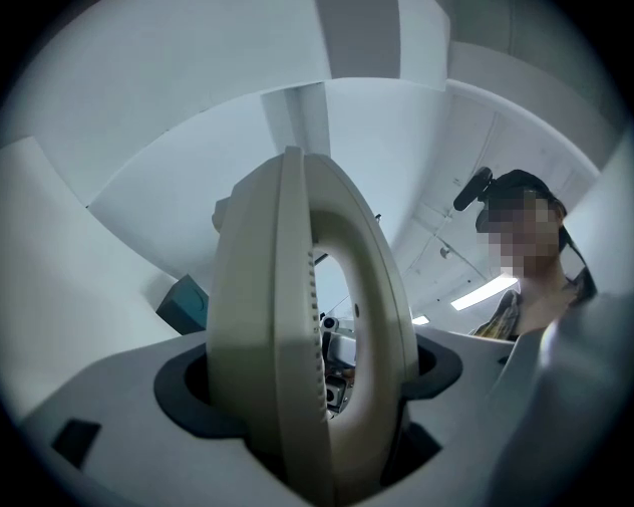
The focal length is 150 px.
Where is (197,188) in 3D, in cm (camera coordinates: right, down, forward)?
(-43.1, -23.6, 43.8)

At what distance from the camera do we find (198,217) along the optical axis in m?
0.51

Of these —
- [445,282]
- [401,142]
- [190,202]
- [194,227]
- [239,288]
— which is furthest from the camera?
[445,282]

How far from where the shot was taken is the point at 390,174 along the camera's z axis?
3.060ft

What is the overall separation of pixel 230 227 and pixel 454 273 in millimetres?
2867

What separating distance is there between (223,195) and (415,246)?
2.67 metres

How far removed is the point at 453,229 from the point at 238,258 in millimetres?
2363

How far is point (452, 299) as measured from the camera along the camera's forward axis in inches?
86.91

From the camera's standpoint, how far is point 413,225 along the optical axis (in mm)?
2079

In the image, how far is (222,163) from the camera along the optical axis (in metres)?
0.44

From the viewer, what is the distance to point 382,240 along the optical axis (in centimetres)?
7.8

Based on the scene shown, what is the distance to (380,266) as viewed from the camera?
73 mm

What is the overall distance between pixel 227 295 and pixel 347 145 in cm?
69.9

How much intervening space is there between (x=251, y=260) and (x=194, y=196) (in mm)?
603

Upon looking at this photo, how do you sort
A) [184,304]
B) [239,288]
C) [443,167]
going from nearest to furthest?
[239,288]
[184,304]
[443,167]

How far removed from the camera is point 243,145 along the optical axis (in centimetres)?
44.6

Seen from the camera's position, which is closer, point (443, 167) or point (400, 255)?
point (443, 167)

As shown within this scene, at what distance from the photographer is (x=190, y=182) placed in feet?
1.34

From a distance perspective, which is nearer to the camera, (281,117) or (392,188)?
(281,117)

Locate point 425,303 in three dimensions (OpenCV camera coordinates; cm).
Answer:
(247.2, 114.1, 293.9)

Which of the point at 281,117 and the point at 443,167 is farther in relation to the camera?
the point at 443,167

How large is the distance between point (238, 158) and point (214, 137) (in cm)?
11.5

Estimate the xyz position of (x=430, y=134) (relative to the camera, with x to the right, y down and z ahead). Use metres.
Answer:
(0.971, -1.016, 0.912)
